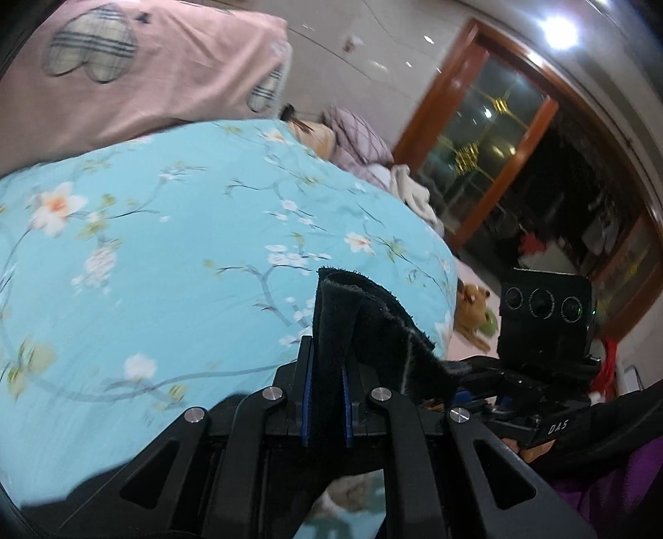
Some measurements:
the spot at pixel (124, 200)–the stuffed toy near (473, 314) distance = 1.27 m.
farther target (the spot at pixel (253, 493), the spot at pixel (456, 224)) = The spot at pixel (456, 224).
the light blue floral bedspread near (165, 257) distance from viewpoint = 0.26 m.
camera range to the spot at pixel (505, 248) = 2.78 m.
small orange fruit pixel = Not in frame.
